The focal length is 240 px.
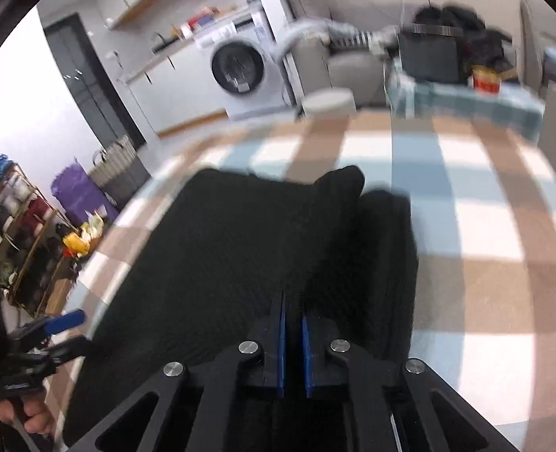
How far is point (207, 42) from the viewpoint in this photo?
1398mm

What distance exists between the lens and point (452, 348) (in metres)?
0.10

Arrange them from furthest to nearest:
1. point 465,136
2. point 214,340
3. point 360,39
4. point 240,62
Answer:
point 240,62, point 360,39, point 465,136, point 214,340

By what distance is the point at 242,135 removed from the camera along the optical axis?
0.40 meters

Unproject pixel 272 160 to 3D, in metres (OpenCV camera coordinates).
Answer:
(-0.007, -0.082, 0.296)

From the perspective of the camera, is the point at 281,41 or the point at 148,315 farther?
the point at 281,41

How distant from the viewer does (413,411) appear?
4.2 centimetres

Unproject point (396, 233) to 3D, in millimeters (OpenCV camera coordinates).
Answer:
(79, 4, 147)

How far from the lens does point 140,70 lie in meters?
1.80

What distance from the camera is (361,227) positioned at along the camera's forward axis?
0.515 feet

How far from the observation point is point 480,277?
0.406ft

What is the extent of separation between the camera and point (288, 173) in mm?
264

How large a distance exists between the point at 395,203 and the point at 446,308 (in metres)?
0.08

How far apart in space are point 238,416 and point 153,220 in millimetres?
331

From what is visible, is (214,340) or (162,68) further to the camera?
(162,68)

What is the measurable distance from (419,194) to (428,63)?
2.334 ft

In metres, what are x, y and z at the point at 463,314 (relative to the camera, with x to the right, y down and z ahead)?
(0.120, 0.055, 0.115)

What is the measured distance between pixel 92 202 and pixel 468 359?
5.512ft

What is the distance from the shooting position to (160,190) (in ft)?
1.25

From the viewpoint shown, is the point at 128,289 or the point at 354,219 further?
the point at 128,289

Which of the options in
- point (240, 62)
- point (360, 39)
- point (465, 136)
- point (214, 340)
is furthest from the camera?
point (240, 62)

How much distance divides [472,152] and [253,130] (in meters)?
0.33

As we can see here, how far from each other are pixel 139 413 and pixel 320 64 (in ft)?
5.13
